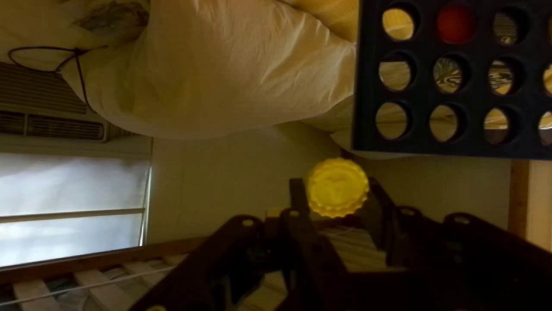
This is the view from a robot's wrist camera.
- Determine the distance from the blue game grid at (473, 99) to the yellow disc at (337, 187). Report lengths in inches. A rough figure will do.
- Roughly 5 inches
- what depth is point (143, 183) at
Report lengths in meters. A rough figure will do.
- Roughly 1.23 meters
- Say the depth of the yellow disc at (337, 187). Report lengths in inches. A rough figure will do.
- Roughly 6 inches
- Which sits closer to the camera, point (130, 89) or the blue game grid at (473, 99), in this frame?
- The blue game grid at (473, 99)
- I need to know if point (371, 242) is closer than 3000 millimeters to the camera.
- Yes
